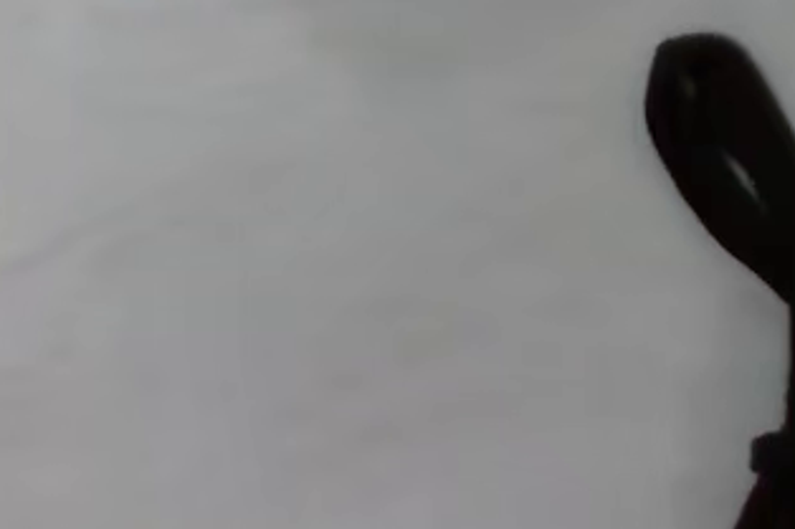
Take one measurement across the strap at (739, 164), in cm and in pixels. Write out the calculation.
Actual size: about 1.8 cm
Opposite edges: (685, 196), (793, 134)
Size in pixels = sqrt((793 - 685)^2 + (196 - 134)^2) = 125 px
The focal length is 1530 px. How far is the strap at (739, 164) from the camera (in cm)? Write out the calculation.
Distance = focal length * actual size / size in pixels = 1530 * 1.8 / 125 = 22.0 cm
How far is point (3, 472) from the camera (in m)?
0.22
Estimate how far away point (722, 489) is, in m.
0.21
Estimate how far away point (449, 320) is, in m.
0.22
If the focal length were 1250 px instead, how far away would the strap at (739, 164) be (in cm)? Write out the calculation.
Distance = focal length * actual size / size in pixels = 1250 * 1.8 / 125 = 18.0 cm
